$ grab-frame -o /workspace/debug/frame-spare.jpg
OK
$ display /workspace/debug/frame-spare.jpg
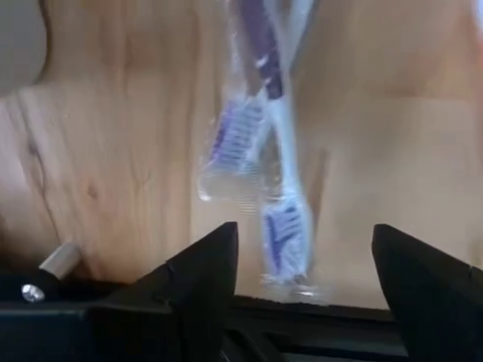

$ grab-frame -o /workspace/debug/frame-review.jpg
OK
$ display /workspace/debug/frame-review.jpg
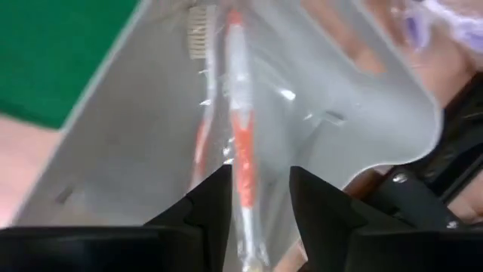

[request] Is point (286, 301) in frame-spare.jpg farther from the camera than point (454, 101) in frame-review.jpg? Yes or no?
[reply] No
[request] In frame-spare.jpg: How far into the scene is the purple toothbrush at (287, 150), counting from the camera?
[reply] Approximately 128 mm
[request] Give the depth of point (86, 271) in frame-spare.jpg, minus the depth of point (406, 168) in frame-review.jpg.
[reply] -29 mm
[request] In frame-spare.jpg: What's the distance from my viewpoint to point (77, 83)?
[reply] Approximately 133 mm
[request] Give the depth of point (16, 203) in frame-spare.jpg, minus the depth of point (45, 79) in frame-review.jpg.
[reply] 27 mm
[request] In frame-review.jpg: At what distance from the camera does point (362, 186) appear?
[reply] Approximately 226 mm
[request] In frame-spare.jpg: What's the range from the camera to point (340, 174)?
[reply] Approximately 132 mm
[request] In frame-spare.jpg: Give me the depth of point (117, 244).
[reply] Approximately 169 mm
